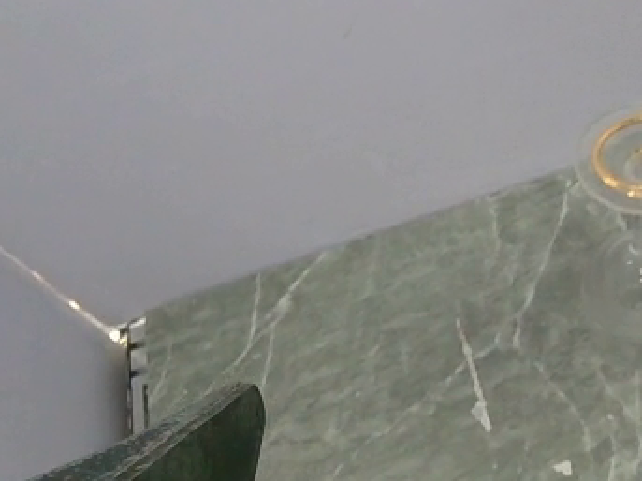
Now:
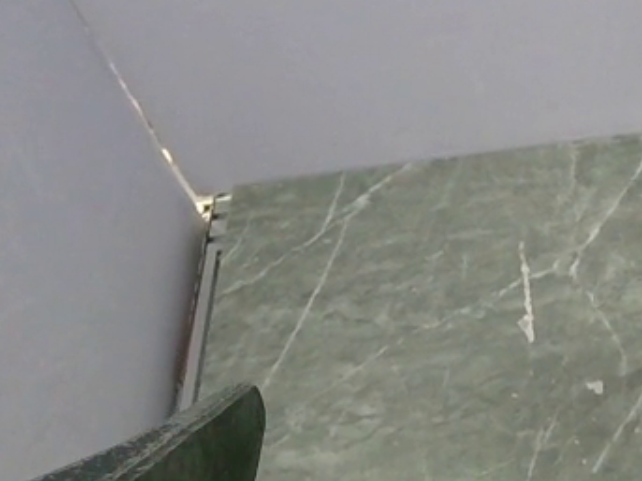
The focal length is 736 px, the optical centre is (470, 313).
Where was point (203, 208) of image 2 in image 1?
[119, 334]
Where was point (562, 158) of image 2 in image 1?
[482, 215]
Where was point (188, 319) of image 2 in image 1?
hidden
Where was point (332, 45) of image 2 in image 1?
[214, 161]
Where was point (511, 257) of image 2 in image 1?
[451, 338]
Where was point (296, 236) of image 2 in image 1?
[223, 357]
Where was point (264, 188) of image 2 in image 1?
[178, 307]
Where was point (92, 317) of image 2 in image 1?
out of view
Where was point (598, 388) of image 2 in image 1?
[566, 469]
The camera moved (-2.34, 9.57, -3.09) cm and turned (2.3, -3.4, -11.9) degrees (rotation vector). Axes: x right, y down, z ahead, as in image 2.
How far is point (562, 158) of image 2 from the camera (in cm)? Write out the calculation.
Same point in image 1: (482, 215)
Lens distortion: small
Without the rotation = (482, 215) rotated by (-2.3, 3.4, 11.9) degrees = (542, 254)
Parallax in y = 254 - 158 = 96 px
Pixels from centre = 254 - 313 = -59 px
Depth = (focal length * move down - pixels from centre * move ahead) / parallax = (736 * 9.57 - (-59) * (-3.09)) / 96 = (7043.52 - 182.31) / 96 = 6861.21 / 96 = 71.5 cm
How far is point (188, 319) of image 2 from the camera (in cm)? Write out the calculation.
Same point in image 1: hidden, so can't triangulate
Depth by eye ≈ 68.6 cm
